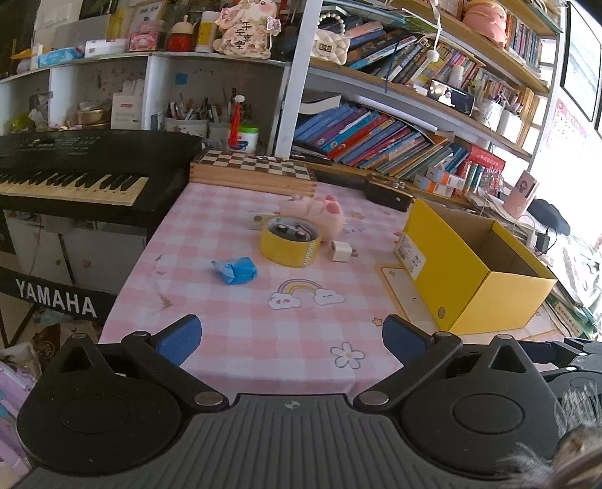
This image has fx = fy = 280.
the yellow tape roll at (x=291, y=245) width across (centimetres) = 8.3
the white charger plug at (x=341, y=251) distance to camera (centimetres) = 43.4
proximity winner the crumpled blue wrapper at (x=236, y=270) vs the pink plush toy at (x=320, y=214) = crumpled blue wrapper
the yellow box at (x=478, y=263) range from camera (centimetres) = 29.8
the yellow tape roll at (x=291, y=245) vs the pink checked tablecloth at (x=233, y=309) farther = yellow tape roll
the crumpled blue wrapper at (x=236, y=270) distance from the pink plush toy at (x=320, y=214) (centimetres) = 17.0
